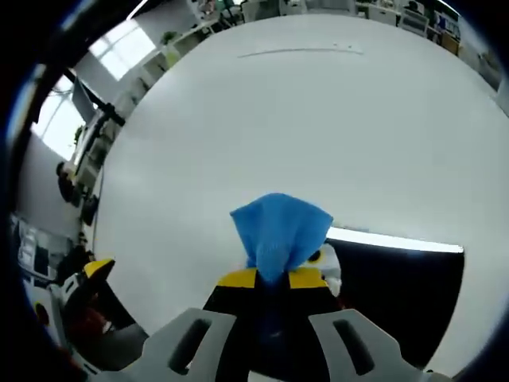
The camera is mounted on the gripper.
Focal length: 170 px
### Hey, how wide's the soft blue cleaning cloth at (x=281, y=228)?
approx. 5.7 centimetres

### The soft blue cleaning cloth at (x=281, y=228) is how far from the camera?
approx. 10.2 centimetres

